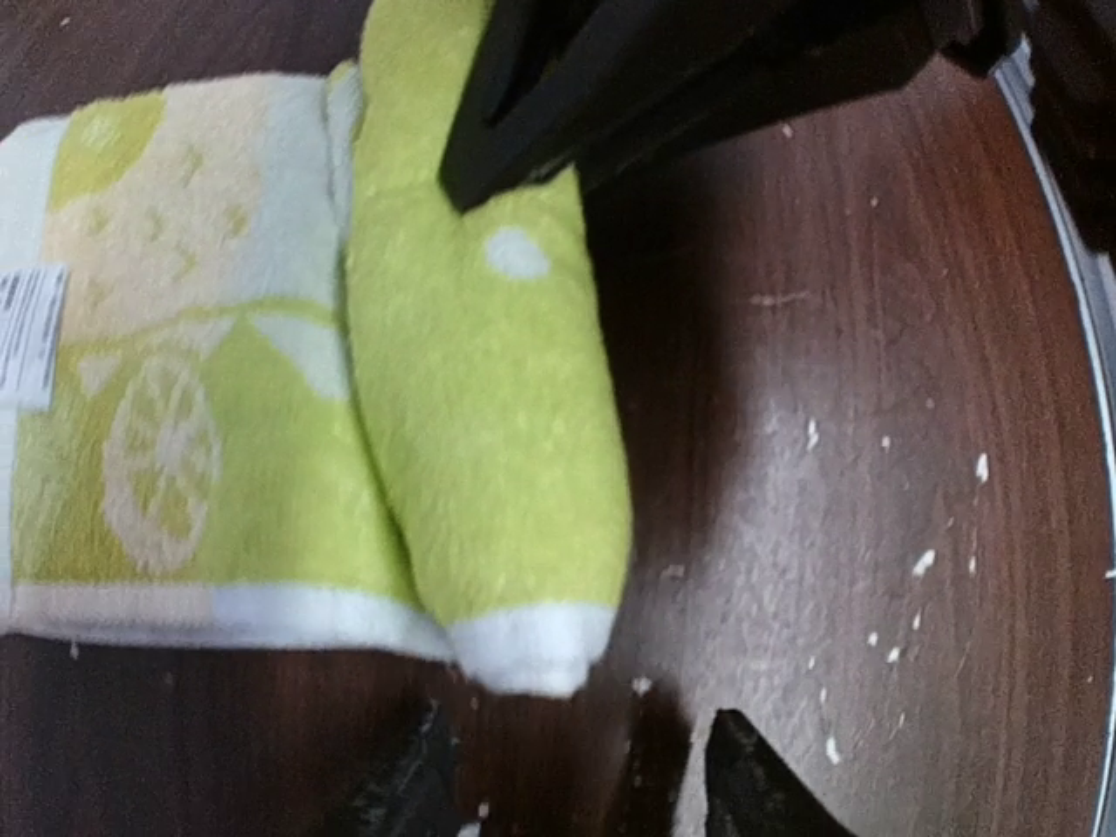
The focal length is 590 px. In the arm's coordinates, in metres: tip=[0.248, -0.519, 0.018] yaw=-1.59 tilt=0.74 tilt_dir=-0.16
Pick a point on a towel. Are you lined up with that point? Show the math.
Towel: pixel (475, 332)
Where the gripper would land if lowered straight down: (575, 733)
Offset right in the picture ≈ -0.018 m
Offset up in the picture ≈ 0.059 m
Picture right, in the arm's axes = (cos(yaw), sin(yaw)) = (cos(-1.59), sin(-1.59)) = (-0.019, -1.000)
Picture up, in the arm's axes = (-sin(yaw), cos(yaw)) = (1.000, -0.019)
Move = offset right × picture right + offset up × picture up = -0.018 × (-0.019, -1.000) + 0.059 × (1.000, -0.019) = (0.059, 0.017) m
Goal = tip + move = (0.248, -0.519) + (0.059, 0.017) = (0.307, -0.502) m
Length of the move = √(0.059² + 0.017²) = 0.061 m
Lined up (within 0.02 m)? 0.061 ≥ 0.02, so no
